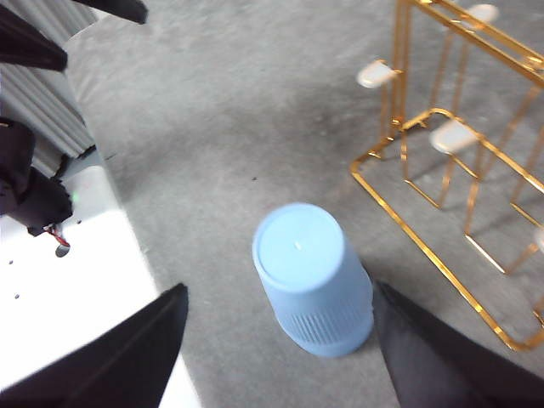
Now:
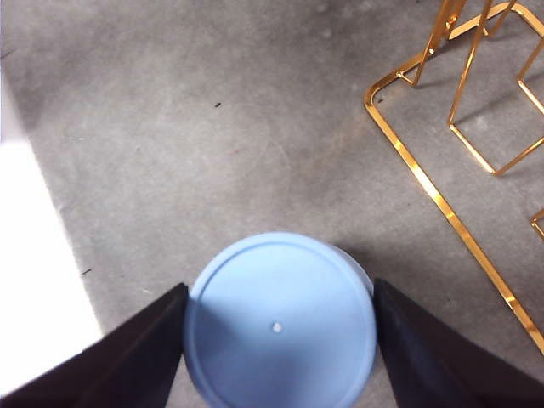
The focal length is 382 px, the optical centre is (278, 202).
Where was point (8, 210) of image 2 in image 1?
[106, 256]
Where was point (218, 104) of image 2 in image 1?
[254, 178]
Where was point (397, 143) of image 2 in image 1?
[374, 194]
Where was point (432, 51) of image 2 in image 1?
[391, 138]
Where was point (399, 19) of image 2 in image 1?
[369, 122]
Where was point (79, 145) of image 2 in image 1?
[159, 210]
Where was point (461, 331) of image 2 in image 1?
[429, 310]
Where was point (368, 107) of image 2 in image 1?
[353, 174]
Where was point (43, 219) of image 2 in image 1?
[133, 260]
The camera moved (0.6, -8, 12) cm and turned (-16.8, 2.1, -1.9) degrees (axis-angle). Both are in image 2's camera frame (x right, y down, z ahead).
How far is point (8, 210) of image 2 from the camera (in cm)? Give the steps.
Same point in image 1: (106, 256)
Lens distortion: small
Without the rotation = (106, 256) rotated by (16.8, -2.1, 1.9) degrees = (88, 137)
Parallax in x = 88 - 8 = 80 px
Pixels from centre = 88 - 278 = -190 px
Depth = (focal length * move right - pixels from centre * move ahead) / parallax = (382 * 0.6 - (-190) * 12) / 80 = (229.2 - (-2280)) / 80 = 2509.2 / 80 = 31.4 cm
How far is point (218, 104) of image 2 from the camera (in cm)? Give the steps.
Same point in image 1: (254, 178)
Lens distortion: small
Without the rotation = (254, 178) rotated by (16.8, -2.1, 1.9) degrees = (241, 59)
Parallax in y = 59 - 104 = -45 px
Pixels from centre = 59 - 202 = -143 px
Depth = (focal length * move down - pixels from centre * move ahead) / parallax = (382 * (-8) - (-143) * 12) / (-45) = (-3056 - (-1716)) / (-45) = -1340 / (-45) = 29.8 cm
